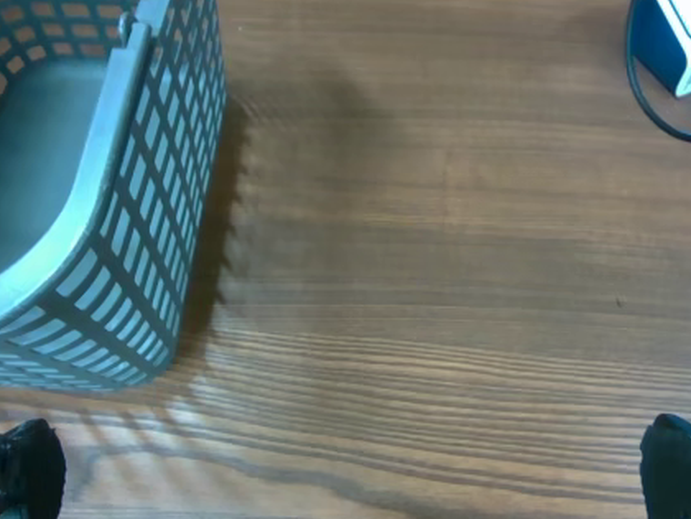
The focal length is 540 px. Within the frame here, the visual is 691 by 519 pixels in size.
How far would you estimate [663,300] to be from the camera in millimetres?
502

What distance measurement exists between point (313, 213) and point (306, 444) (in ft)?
0.736

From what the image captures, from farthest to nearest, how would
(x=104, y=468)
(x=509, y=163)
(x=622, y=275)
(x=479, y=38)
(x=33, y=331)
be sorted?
(x=479, y=38) → (x=509, y=163) → (x=622, y=275) → (x=104, y=468) → (x=33, y=331)

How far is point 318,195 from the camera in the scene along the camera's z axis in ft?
1.825

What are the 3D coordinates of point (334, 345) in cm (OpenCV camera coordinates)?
(-0.9, 7.7, 48.5)

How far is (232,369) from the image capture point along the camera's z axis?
475mm

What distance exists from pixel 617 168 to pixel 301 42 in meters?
0.398

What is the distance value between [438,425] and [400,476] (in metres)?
0.053

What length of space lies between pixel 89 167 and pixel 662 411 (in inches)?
18.92

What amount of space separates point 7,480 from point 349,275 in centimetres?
44.3

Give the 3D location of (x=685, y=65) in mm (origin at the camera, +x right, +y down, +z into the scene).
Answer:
(380, -217, 579)

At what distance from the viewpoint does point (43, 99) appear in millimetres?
595

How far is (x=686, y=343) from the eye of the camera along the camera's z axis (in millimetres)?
483

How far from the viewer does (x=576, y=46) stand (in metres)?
0.655

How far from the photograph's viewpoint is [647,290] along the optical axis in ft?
1.663

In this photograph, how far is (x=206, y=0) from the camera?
41.4 cm

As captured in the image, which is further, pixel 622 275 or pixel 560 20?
pixel 560 20

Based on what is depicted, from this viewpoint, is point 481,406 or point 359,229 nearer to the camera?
point 481,406

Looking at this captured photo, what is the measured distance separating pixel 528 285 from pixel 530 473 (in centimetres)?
17.1

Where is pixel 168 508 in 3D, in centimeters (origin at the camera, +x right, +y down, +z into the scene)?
(-14.0, 19.7, 42.6)

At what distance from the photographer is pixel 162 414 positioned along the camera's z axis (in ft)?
1.504

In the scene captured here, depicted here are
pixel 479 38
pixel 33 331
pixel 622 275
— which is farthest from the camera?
pixel 479 38

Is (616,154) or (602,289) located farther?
(616,154)
